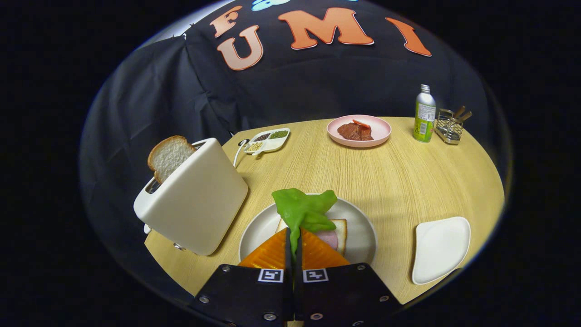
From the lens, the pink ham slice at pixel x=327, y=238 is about 16.8 centimetres away.
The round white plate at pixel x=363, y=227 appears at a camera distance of 18.0 centimetres.
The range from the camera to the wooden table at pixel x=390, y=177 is 26.1 centimetres.
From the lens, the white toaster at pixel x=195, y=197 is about 18.6 centimetres away.
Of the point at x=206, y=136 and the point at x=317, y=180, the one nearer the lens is the point at x=317, y=180.
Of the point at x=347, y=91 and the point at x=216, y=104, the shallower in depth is the point at x=347, y=91.
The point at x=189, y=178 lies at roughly 17.8 centimetres from the camera.
